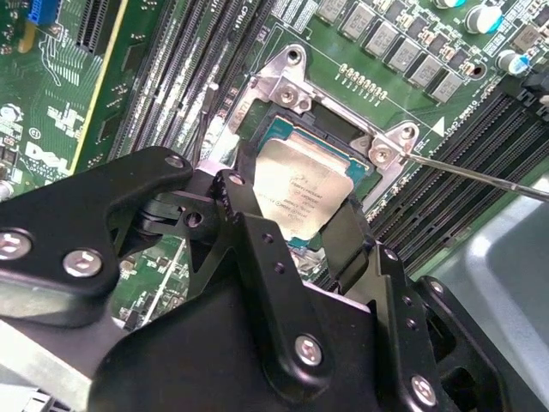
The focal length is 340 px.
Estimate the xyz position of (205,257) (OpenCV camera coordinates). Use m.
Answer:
(-0.021, 0.017, 0.107)

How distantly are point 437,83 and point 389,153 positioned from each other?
0.102 ft

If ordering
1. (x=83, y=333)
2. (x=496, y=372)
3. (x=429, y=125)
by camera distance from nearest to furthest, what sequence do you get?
(x=83, y=333) < (x=496, y=372) < (x=429, y=125)

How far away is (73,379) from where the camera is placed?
0.054m

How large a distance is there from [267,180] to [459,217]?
94mm

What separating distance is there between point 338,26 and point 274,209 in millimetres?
77

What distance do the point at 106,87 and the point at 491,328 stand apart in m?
0.173

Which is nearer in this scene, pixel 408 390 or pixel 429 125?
pixel 408 390

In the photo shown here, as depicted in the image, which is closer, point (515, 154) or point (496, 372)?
point (496, 372)

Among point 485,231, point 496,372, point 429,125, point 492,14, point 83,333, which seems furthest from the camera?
point 485,231

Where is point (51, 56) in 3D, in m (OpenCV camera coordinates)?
(-0.089, -0.059, 0.134)

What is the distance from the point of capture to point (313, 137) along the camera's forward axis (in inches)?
5.50

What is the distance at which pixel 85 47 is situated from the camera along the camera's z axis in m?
0.122

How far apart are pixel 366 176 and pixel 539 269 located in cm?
7.8

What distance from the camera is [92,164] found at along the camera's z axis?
136 millimetres

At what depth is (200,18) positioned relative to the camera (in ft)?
0.404

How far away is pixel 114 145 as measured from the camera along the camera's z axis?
148 millimetres

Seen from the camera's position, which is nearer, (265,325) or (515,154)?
(265,325)

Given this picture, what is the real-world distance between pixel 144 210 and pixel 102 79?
0.044 metres

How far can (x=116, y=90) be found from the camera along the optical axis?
0.391 ft

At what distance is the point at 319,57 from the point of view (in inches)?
5.07

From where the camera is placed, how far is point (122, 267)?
0.630ft

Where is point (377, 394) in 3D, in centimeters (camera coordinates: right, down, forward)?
(2.2, 3.9, 7.0)
